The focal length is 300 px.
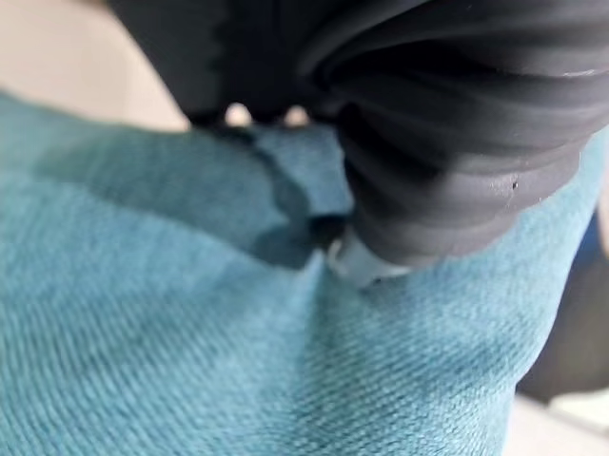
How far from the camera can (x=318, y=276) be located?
90mm

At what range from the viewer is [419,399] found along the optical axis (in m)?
0.077

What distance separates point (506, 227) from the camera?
0.216ft

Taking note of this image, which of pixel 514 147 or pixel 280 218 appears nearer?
pixel 514 147

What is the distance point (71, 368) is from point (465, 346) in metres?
0.102

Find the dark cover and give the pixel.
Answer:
(447, 142)

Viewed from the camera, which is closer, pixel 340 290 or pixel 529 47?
pixel 529 47

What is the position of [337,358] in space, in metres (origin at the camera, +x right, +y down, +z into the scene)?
(0.007, 0.032, 0.083)

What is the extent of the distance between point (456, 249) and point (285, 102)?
0.058m

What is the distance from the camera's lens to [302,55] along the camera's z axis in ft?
0.198

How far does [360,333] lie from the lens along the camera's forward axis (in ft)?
0.278

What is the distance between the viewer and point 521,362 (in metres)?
0.082

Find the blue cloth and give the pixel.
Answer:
(191, 361)

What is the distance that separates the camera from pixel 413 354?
8.1cm

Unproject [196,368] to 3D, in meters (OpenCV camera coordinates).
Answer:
(-0.030, 0.032, 0.077)

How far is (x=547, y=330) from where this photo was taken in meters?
0.088

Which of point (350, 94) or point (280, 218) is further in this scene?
point (280, 218)
